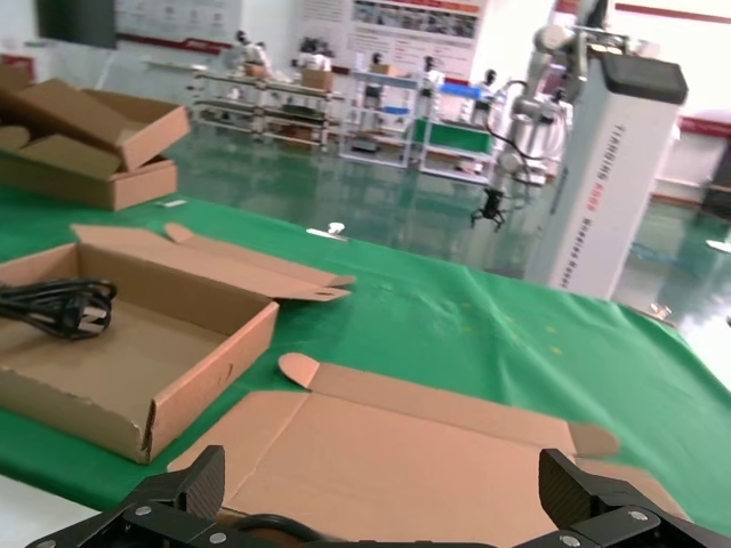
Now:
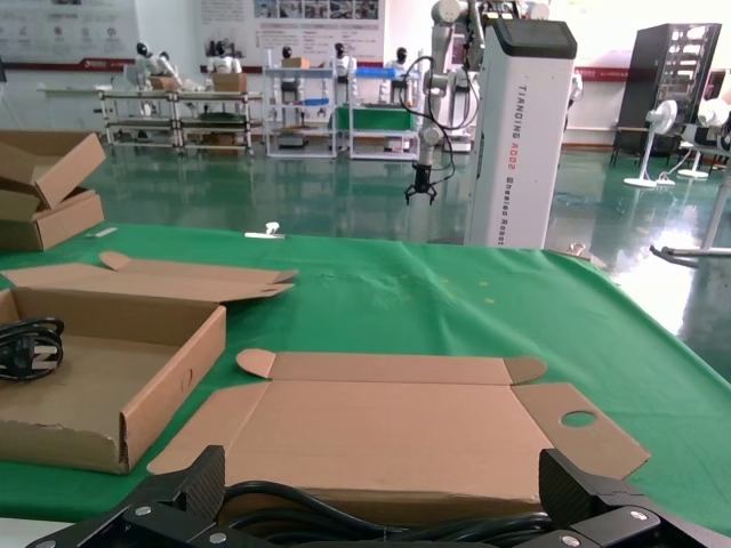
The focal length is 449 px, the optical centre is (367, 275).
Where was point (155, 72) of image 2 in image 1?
[249, 59]
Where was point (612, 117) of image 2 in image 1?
[705, 173]
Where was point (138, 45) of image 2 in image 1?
[239, 32]
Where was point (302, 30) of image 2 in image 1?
[395, 39]
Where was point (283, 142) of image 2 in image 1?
[357, 144]
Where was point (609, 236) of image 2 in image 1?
[679, 299]
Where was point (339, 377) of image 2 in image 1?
[384, 404]
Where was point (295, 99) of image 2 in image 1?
[376, 105]
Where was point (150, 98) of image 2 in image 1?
[239, 83]
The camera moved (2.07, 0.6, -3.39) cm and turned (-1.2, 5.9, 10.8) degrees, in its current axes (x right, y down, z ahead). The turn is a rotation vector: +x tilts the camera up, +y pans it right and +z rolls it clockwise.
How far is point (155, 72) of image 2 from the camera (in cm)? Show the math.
Match in image 1: (249, 59)
Lens distortion: small
Corrected for the turn = (249, 59) rotated by (1.2, -5.9, -10.8) degrees = (155, 71)
Parallax in y = 71 - 72 = -1 px, too small to triangulate
Estimated depth ≈ 460.2 cm
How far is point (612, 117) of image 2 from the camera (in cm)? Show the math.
Match in image 1: (705, 173)
Lens distortion: small
Corrected for the turn = (705, 173) rotated by (1.2, -5.9, -10.8) degrees = (616, 116)
Parallax in x = 616 - 612 = 4 px, too small to triangulate
Estimated depth ≈ 468.1 cm
